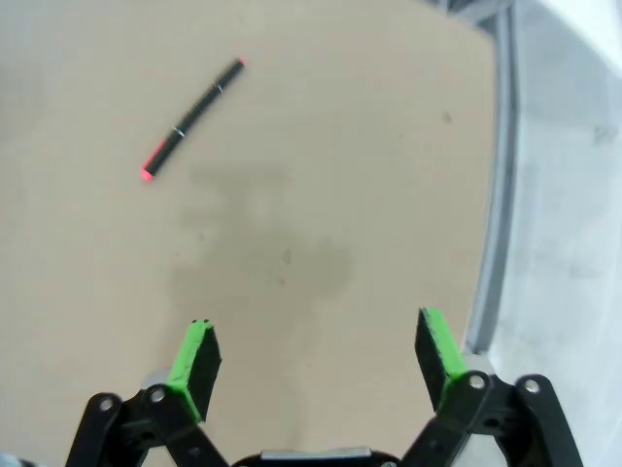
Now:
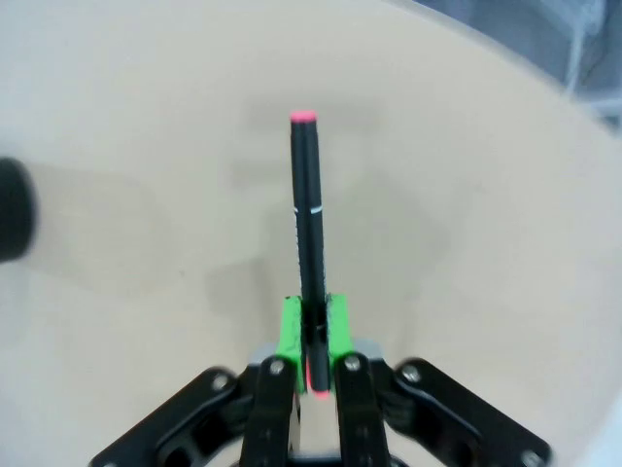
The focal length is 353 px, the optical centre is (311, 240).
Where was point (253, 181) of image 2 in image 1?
[92, 41]
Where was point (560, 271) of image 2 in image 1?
[333, 66]
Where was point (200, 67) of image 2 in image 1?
out of view
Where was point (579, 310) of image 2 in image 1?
[372, 100]
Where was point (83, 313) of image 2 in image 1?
out of view
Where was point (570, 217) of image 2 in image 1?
[329, 28]
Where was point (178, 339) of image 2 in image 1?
[43, 157]
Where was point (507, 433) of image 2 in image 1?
on the gripper
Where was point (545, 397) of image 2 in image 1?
[373, 186]
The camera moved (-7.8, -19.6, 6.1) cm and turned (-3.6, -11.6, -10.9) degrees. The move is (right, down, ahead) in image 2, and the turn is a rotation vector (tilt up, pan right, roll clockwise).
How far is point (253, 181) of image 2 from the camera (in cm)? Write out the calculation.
Match in image 1: (92, 41)
Lens distortion: too large to triangulate
Estimated depth: about 20.1 cm
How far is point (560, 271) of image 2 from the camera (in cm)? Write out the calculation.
Match in image 1: (333, 66)
Lens distortion: too large to triangulate
Estimated depth: about 22.3 cm
